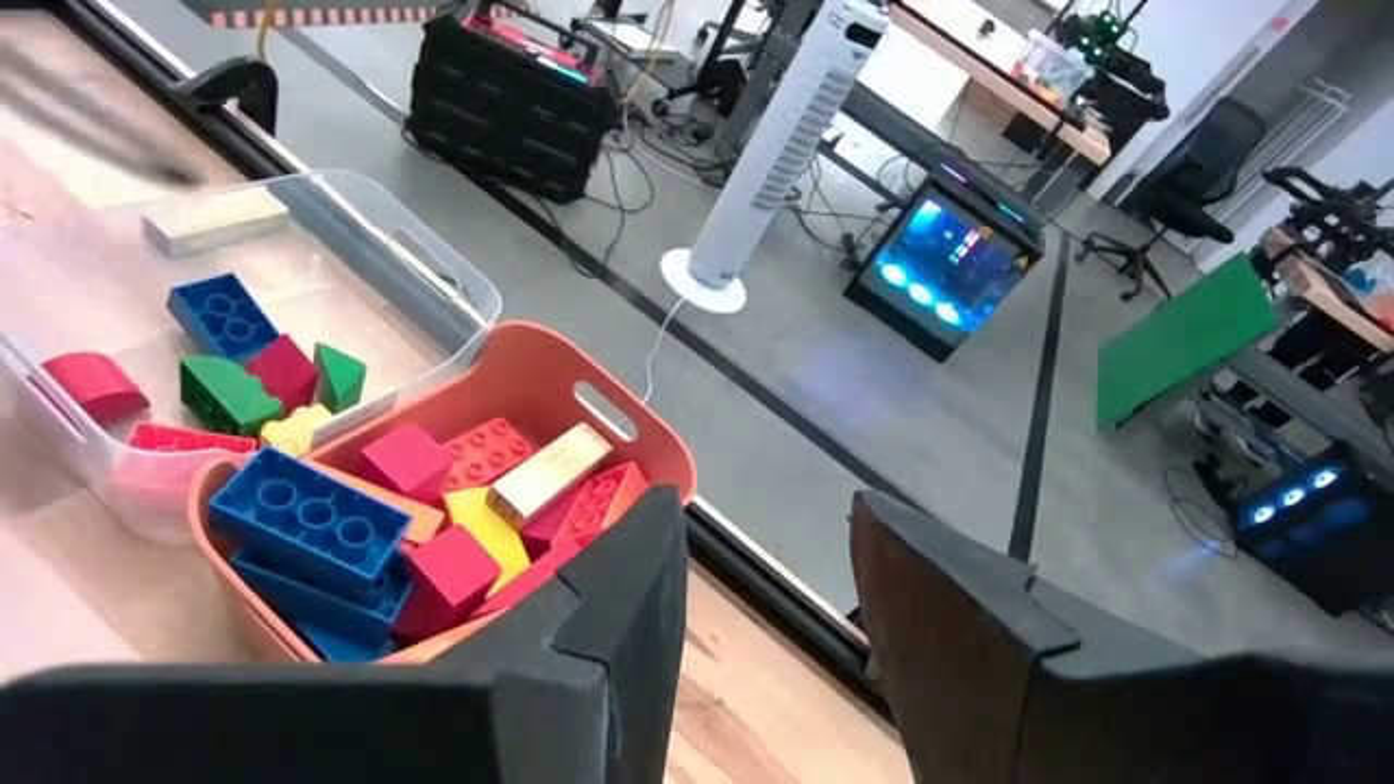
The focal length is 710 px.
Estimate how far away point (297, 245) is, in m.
0.468
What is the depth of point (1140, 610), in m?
2.359
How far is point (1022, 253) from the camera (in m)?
2.583
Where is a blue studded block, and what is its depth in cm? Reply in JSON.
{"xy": [284, 508], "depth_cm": 26.0}
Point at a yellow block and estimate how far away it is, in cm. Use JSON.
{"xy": [467, 501], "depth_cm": 35.5}
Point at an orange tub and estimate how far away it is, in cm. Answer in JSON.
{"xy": [526, 377], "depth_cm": 41.3}
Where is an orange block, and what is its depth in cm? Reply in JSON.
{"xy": [428, 519], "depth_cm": 31.2}
